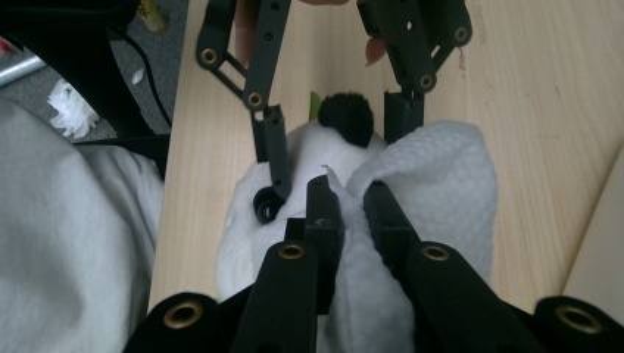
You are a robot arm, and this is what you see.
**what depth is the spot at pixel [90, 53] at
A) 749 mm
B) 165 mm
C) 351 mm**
C

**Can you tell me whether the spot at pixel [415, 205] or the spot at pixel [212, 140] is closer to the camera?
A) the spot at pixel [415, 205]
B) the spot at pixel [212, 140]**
A

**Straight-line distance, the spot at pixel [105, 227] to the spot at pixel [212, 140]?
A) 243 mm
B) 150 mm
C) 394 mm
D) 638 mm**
B

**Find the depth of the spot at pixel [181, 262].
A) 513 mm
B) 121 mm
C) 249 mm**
C

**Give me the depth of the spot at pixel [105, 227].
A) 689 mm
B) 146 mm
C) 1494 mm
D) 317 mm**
D

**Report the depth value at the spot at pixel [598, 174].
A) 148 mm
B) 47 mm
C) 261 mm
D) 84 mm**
C

